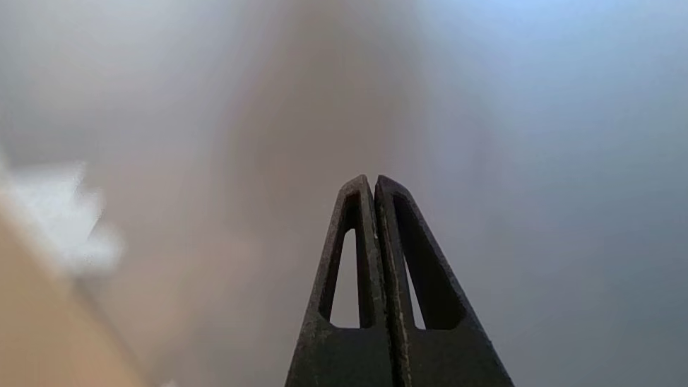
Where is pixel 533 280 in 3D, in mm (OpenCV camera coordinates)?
(99, 46, 243)

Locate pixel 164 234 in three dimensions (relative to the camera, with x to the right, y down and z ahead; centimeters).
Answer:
(-9.3, 2.1, 23.6)

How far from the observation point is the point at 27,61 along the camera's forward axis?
18.8cm

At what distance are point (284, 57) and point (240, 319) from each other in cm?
16.0

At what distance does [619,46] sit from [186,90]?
0.17 meters

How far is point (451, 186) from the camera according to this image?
0.21 meters

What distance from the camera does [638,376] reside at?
0.940ft

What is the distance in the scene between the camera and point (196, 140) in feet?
0.67

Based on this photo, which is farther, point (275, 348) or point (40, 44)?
point (275, 348)

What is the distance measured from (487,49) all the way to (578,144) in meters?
0.06

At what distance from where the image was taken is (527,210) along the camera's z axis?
0.22 meters

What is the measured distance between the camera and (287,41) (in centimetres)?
17.9

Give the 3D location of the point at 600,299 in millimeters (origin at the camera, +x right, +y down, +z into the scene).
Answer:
(139, 58, 250)

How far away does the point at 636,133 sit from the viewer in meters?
0.20

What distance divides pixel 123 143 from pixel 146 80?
0.113 feet

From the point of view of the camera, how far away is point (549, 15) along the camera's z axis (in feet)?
0.56

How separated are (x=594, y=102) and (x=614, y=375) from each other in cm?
19.2

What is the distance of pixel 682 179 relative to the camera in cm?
20.7

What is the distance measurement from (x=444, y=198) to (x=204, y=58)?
0.12 metres

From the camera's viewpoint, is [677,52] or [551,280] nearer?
[677,52]

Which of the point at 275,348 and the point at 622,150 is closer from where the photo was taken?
the point at 622,150
